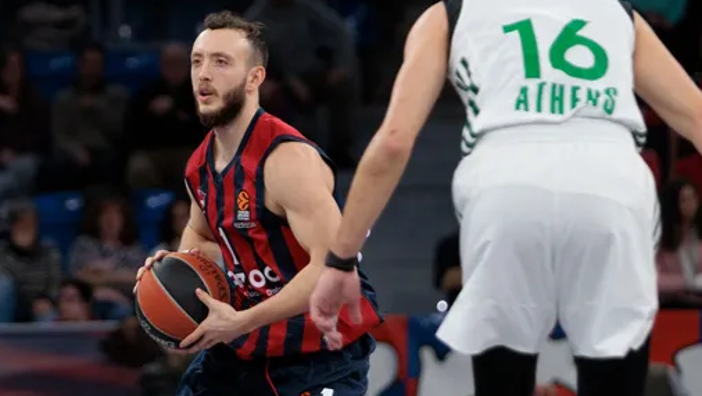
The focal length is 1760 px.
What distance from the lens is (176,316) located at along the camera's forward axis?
550 cm

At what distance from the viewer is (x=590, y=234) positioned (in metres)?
4.39

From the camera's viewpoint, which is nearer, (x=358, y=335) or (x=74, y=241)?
(x=358, y=335)

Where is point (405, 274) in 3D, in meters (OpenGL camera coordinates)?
(0.37, -0.51, -11.79)

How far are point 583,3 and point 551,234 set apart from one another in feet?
2.19

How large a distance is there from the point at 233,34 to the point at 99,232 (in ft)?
19.1

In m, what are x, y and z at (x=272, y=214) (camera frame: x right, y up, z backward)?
(-0.25, -0.05, -5.69)

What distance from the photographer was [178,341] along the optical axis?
5.55 metres

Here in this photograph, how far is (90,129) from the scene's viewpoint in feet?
41.7

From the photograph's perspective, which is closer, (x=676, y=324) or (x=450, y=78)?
(x=450, y=78)

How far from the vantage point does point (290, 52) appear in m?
12.5

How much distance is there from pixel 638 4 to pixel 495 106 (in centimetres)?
803

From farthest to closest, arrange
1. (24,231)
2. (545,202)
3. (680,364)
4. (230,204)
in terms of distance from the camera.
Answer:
1. (24,231)
2. (680,364)
3. (230,204)
4. (545,202)

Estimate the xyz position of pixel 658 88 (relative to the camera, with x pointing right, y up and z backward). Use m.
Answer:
(0.82, 0.29, -4.65)

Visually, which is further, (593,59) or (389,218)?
(389,218)

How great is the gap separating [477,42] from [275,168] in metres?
1.30

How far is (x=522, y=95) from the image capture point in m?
4.51

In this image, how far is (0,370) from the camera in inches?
366

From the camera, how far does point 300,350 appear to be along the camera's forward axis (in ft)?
18.9

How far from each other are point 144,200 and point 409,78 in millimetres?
7633

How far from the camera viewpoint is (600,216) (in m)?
4.38

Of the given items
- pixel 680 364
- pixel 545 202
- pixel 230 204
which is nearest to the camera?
pixel 545 202

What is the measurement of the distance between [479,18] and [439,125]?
837 centimetres
